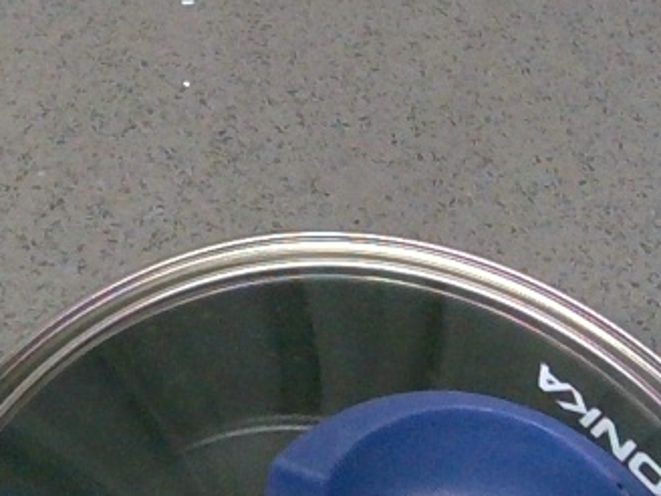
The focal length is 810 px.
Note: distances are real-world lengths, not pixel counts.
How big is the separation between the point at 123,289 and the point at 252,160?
152mm

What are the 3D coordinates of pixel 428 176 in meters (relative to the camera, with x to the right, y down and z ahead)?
(0.036, -0.027, 0.310)

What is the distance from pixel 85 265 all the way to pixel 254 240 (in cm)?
11.8

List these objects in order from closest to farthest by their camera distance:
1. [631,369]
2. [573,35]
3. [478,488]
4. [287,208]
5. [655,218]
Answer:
[478,488] → [631,369] → [287,208] → [655,218] → [573,35]

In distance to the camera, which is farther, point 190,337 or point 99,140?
point 99,140

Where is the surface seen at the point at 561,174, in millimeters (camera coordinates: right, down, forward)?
(89, -29, 321)

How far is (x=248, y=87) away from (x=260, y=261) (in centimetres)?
17.3

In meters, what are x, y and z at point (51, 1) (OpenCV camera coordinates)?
(-0.120, -0.106, 0.334)

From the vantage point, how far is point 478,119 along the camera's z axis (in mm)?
332

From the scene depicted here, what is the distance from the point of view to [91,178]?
283 mm

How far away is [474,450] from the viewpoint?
10.0 cm

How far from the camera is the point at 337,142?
1.026 feet

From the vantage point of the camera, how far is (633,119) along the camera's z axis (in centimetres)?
34.7

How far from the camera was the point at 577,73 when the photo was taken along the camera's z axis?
1.176 feet

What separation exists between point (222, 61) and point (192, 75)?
15 millimetres

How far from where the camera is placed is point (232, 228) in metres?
0.281

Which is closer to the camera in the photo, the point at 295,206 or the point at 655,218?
the point at 295,206

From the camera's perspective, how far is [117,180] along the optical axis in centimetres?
28.4

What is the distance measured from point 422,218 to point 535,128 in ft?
0.238

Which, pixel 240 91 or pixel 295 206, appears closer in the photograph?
pixel 295 206

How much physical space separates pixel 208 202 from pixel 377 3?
140 millimetres

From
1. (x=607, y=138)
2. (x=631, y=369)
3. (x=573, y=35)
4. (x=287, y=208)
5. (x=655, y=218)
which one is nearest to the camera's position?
(x=631, y=369)

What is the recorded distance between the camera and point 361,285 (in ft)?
0.551
